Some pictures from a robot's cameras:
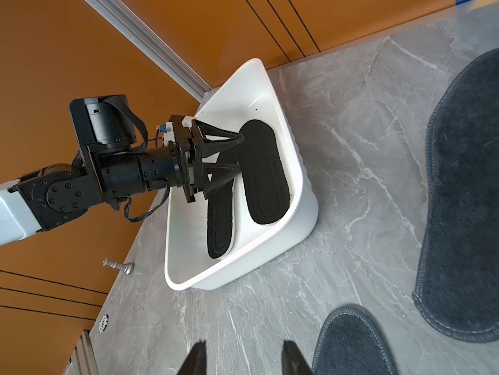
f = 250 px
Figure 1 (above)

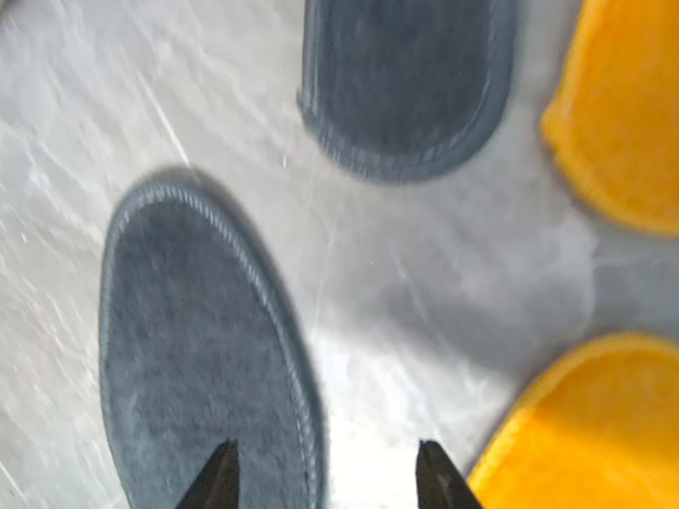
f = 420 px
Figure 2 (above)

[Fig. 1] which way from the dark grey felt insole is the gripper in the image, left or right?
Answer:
Left.
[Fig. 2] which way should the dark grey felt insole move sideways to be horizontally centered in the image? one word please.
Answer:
Right.
